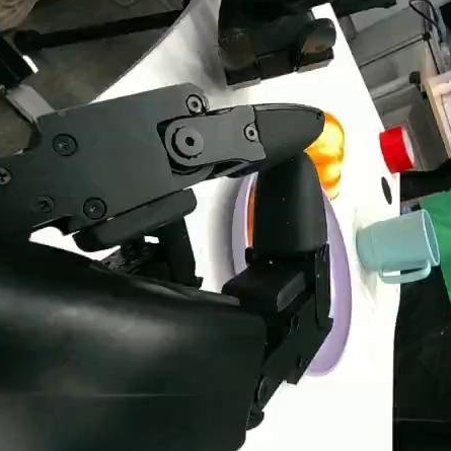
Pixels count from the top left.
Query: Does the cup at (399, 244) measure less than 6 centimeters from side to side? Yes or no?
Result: No
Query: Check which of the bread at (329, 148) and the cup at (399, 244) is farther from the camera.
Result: The cup
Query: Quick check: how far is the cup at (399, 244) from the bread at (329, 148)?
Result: 17.4 centimeters
